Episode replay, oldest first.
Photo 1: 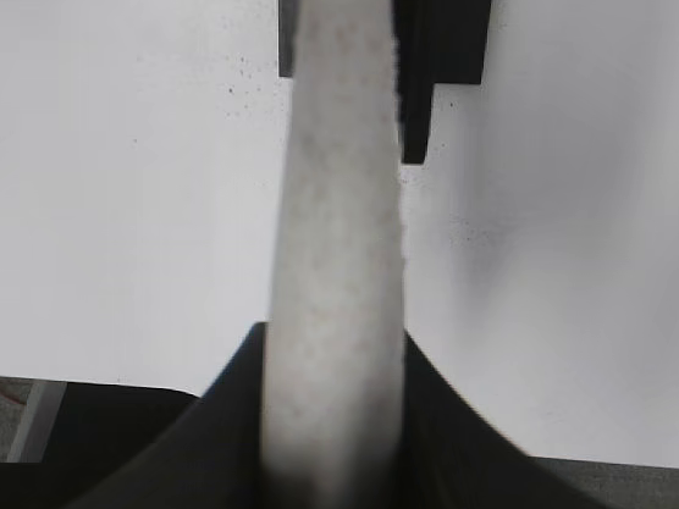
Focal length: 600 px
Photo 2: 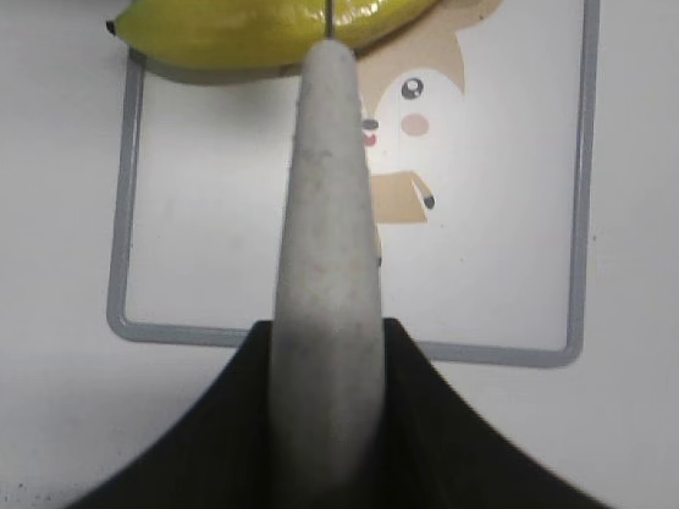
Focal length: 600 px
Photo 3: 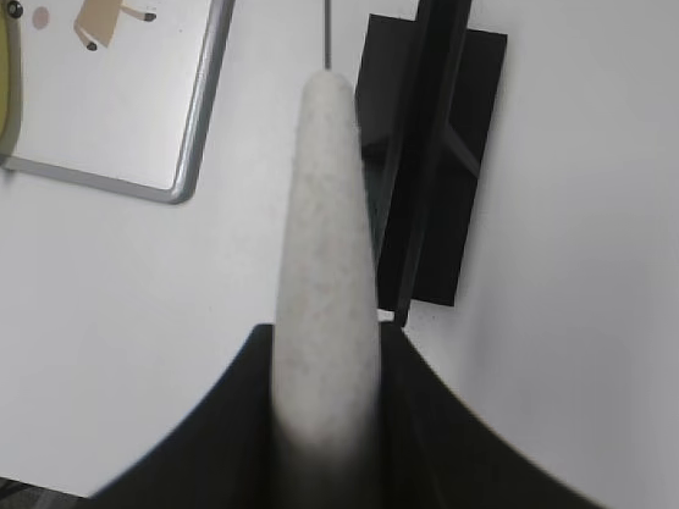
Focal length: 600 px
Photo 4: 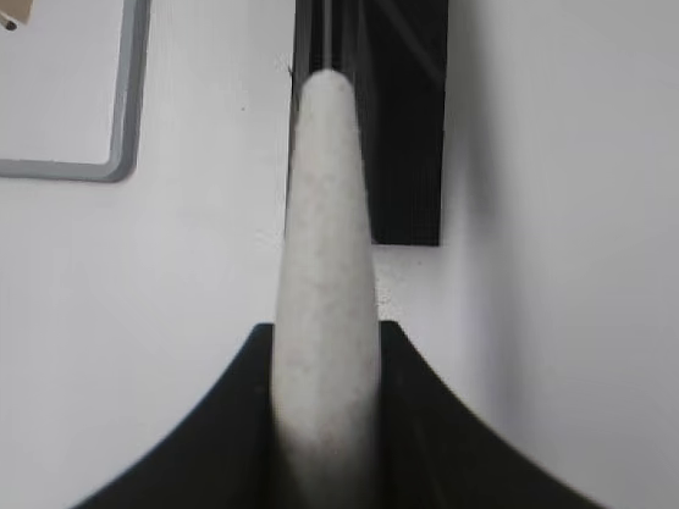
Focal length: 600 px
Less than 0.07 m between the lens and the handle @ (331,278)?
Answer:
No.
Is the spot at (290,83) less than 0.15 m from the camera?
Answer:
No.
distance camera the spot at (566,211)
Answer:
About 0.29 m.
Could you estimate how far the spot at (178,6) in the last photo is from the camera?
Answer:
About 0.33 m.
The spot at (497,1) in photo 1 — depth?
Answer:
About 0.23 m.
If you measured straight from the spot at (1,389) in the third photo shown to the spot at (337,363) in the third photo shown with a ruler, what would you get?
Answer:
About 0.37 m.
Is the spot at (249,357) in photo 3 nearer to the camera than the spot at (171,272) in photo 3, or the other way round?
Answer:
The spot at (249,357) in photo 3.
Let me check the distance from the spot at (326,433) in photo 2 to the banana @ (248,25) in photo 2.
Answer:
About 0.22 m.
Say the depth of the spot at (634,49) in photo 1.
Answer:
About 0.23 m.
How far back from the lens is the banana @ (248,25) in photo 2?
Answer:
About 0.26 m.
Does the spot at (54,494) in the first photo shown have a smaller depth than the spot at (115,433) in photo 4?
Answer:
No.
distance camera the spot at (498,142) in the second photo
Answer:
About 0.30 m.
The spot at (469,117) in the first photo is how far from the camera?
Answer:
About 0.25 m.
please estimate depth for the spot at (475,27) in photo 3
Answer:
About 0.34 m.
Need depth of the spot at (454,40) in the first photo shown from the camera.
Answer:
About 0.23 m.
